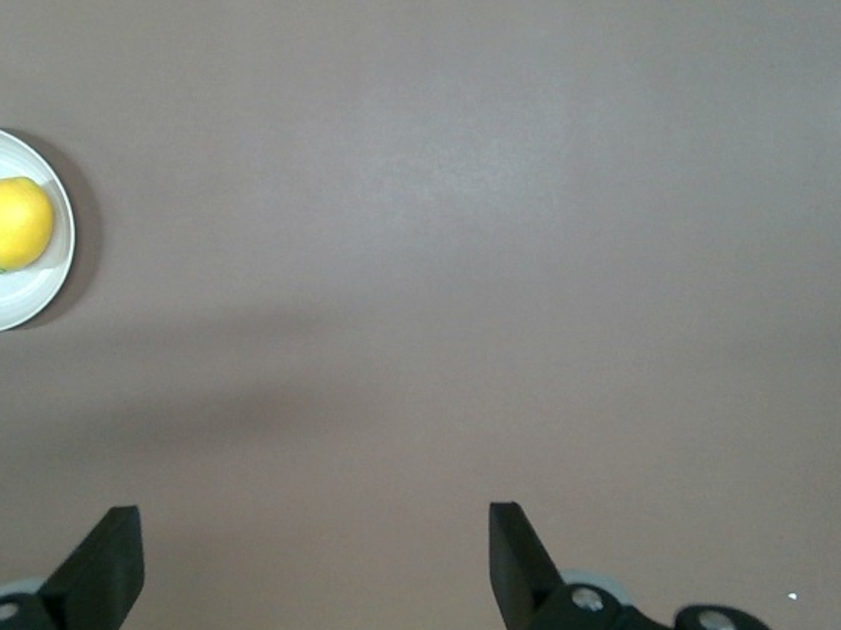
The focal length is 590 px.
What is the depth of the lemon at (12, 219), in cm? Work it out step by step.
Physical size ≈ 8.2 cm
Edge pixels: (12, 177), (12, 269)
Apparent size = 269 - 177 = 92 px
Distance from the camera = focal length * physical size / apparent size = 590 * 8.2 / 92 = 52.6 cm
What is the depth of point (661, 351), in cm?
60.2
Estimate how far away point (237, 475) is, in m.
0.605
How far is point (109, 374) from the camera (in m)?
0.592
